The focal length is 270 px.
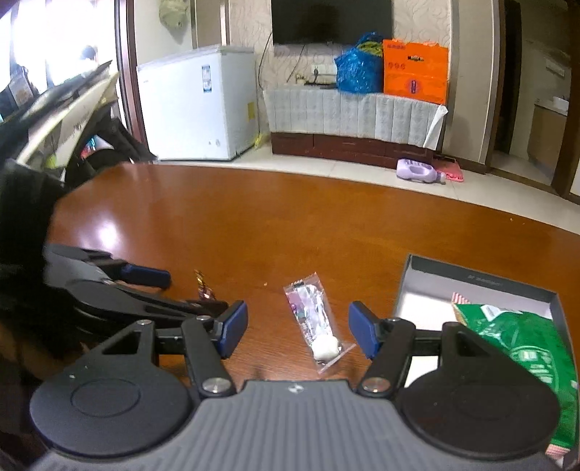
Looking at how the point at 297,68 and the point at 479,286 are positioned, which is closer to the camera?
the point at 479,286

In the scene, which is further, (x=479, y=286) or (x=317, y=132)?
(x=317, y=132)

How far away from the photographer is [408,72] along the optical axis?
4.675ft

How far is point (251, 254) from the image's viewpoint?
346 millimetres

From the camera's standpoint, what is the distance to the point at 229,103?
6.008ft

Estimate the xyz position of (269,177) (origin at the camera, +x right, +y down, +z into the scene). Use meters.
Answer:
(-0.053, -0.140, 0.539)

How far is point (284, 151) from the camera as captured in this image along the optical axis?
84.67 inches

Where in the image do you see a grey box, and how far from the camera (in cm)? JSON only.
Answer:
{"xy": [470, 278], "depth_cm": 25.2}

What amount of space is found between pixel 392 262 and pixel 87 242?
19.71 inches

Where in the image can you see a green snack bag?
(522, 336)

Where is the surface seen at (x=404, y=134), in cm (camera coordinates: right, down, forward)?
(78.4, -80.3, 170.7)

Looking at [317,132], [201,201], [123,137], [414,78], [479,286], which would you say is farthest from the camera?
[317,132]

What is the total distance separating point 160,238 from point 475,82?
2.475 m

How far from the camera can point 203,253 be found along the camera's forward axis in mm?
352

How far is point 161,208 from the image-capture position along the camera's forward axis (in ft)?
1.505

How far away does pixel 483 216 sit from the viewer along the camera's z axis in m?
0.406

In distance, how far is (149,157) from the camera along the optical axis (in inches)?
51.77

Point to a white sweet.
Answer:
(316, 323)

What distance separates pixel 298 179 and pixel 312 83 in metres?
2.036

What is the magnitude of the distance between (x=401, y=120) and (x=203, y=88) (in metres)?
1.473
